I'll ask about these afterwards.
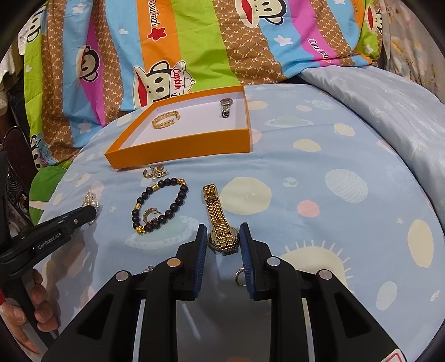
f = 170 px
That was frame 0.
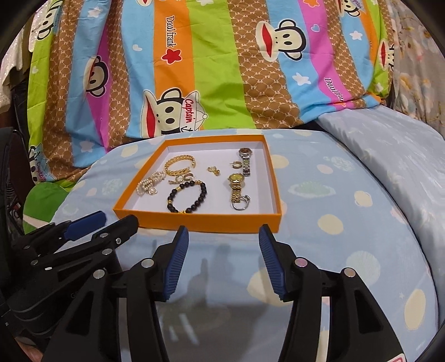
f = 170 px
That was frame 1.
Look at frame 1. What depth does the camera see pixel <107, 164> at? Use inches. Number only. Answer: 14.3
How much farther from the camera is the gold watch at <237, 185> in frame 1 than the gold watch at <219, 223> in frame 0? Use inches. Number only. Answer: 4.1
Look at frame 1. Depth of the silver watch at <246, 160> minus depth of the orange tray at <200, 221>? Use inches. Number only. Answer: 4.4
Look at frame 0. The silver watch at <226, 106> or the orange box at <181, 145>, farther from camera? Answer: silver watch
